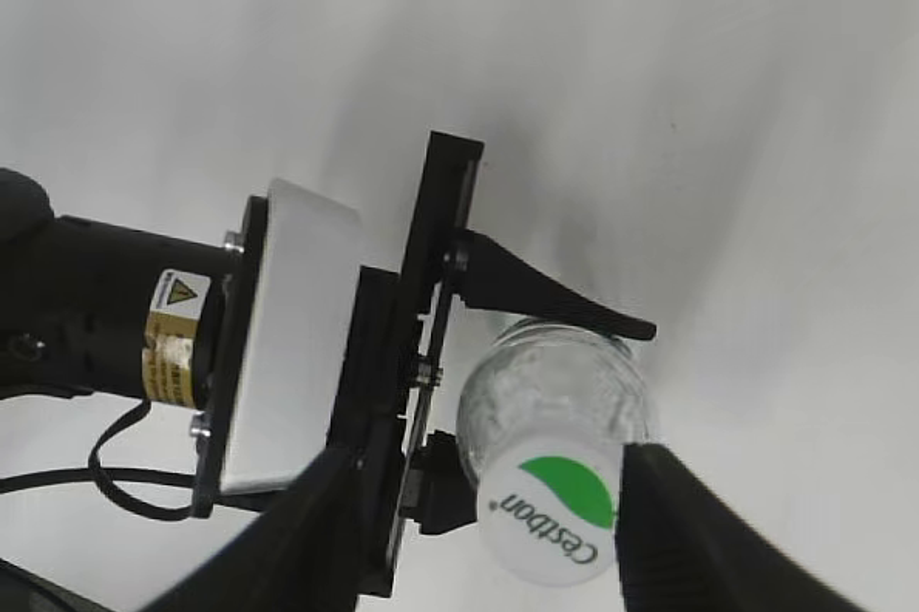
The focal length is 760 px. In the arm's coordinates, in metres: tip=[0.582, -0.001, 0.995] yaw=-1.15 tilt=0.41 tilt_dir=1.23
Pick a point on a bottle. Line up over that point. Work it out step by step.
Bottle: at (553, 401)
Going straight down, the gripper lands at: (542, 440)
Offset right in the picture ~ -0.010 m
Offset up in the picture ~ -0.004 m
Picture right, in the arm's axes = (cos(yaw), sin(yaw)) = (cos(-1.15), sin(-1.15)) = (0.408, -0.913)
Picture up, in the arm's axes = (-sin(yaw), cos(yaw)) = (0.913, 0.408)
Move = offset right * picture right + offset up * picture up = -0.010 * (0.408, -0.913) + (-0.004) * (0.913, 0.408) = (-0.008, 0.007) m
Goal = tip + move = (0.582, -0.001) + (-0.008, 0.007) = (0.574, 0.006) m
Length of the move = sqrt((-0.008)**2 + 0.007**2) = 0.011 m
Already lined up (within 0.02 m)? 0.011 < 0.02, so yes
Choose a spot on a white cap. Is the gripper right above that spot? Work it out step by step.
White cap: at (547, 493)
Going straight down, the gripper lands at: (542, 440)
Offset right in the picture ~ 0.001 m
Offset up in the picture ~ -0.012 m
Picture right, in the arm's axes = (cos(yaw), sin(yaw)) = (cos(-1.15), sin(-1.15)) = (0.408, -0.913)
Picture up, in the arm's axes = (-sin(yaw), cos(yaw)) = (0.913, 0.408)
Move = offset right * picture right + offset up * picture up = 0.001 * (0.408, -0.913) + (-0.012) * (0.913, 0.408) = (-0.011, -0.006) m
Goal = tip + move = (0.582, -0.001) + (-0.011, -0.006) = (0.571, -0.007) m
Length of the move = sqrt((-0.011)**2 + (-0.006)**2) = 0.013 m
Lined up (within 0.02 m)? 0.013 < 0.02, so yes
